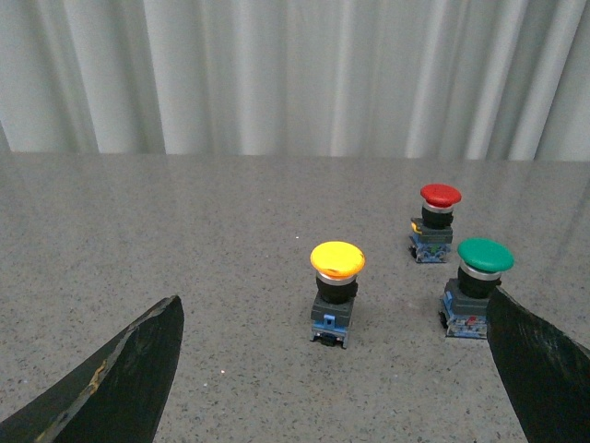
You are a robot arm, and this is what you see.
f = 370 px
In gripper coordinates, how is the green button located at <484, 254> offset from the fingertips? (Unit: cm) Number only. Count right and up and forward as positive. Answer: (13.0, -8.2, 14.5)
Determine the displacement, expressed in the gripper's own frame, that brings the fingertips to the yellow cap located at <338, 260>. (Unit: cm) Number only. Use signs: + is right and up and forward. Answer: (2.3, -8.2, 13.7)
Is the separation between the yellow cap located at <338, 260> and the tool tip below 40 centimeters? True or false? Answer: true
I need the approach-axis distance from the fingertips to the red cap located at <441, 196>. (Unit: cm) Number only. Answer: 24.4
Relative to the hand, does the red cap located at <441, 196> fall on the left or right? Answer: right
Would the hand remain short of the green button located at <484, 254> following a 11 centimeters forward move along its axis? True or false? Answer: true
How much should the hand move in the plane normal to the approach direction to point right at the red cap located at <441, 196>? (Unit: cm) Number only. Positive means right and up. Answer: (13.3, -8.2)
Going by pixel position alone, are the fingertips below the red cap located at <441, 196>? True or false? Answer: true
